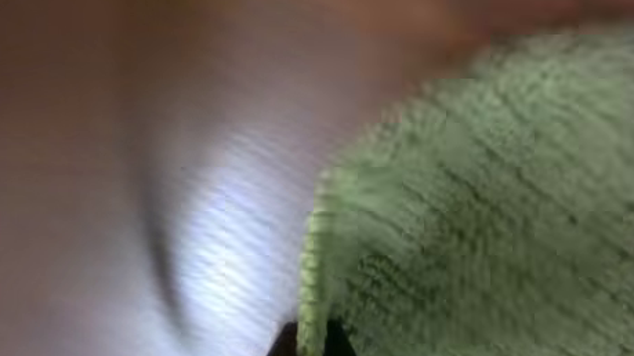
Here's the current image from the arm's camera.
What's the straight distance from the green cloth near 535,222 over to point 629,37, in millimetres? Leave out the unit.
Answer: 41
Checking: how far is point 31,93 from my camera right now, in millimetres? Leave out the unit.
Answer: 118
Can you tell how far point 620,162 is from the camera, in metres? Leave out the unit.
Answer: 0.090
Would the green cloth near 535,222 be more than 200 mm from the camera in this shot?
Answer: No.
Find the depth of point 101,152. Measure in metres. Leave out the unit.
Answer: 0.116
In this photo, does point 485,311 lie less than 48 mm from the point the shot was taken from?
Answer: No.
